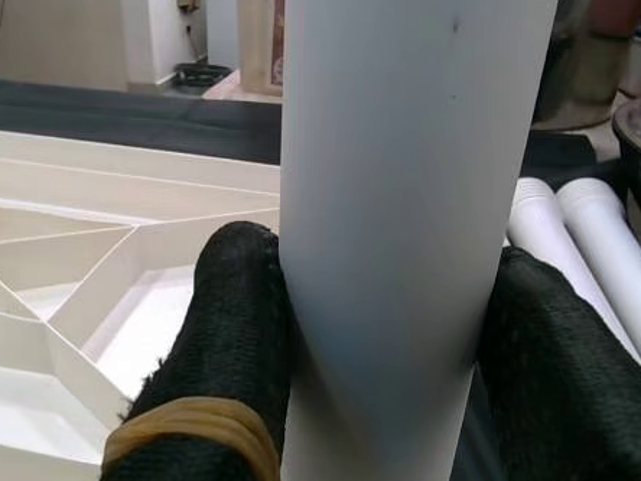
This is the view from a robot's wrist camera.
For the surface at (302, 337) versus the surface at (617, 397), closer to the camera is the surface at (617, 397).
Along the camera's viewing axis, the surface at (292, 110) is 7.4 centimeters out.
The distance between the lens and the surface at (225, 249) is 8.5 centimeters.
